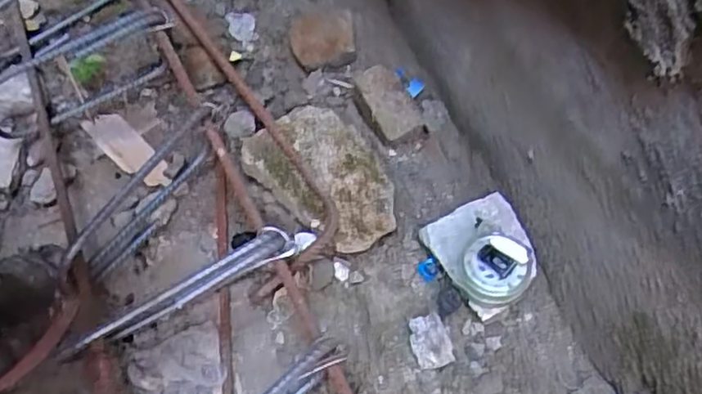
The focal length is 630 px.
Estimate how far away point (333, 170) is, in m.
0.628
